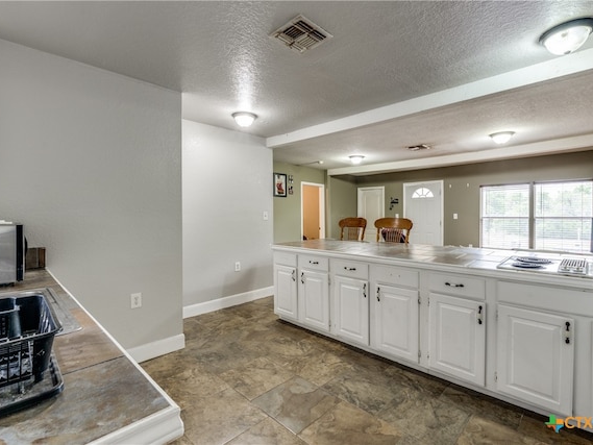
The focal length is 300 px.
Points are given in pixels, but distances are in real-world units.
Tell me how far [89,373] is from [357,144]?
14.9 ft

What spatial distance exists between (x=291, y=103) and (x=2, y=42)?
2.14m

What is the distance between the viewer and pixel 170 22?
178 centimetres

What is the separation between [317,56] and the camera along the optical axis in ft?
7.11

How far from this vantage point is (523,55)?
6.91ft

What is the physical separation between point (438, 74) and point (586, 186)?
4476mm

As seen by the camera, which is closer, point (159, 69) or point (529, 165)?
point (159, 69)

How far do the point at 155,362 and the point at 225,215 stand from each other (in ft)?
6.40

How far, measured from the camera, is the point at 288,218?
6.12 meters

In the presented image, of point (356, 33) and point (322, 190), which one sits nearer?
point (356, 33)

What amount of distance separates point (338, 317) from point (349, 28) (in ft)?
7.55

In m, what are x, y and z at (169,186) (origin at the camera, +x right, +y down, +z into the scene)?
(-1.15, -0.33, 2.75)

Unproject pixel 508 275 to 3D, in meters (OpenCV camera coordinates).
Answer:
(1.33, 0.33, 1.87)

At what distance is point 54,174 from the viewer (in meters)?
2.17

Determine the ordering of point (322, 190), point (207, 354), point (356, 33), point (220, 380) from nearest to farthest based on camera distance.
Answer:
point (356, 33), point (220, 380), point (207, 354), point (322, 190)

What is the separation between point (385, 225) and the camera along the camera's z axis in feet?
14.7

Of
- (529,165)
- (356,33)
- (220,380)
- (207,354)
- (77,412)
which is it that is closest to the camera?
(77,412)

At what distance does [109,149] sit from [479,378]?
3181 mm

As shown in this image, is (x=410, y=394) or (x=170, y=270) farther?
(x=170, y=270)

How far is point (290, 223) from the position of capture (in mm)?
6163

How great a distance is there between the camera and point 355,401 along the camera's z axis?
6.54 feet

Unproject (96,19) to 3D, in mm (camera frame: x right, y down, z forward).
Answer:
(-1156, -1175, 1761)

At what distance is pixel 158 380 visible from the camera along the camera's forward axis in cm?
228
